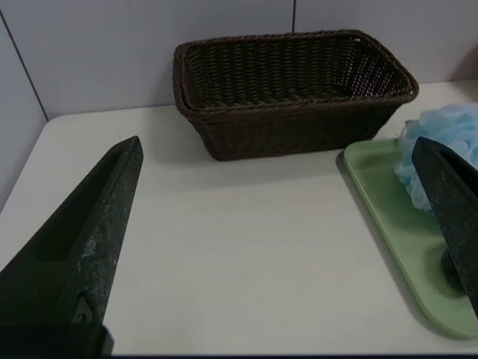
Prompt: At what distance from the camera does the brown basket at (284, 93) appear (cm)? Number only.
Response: 59.9

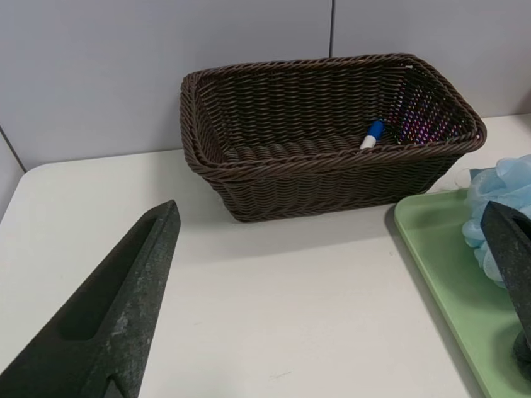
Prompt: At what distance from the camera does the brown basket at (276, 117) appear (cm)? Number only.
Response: 52.3

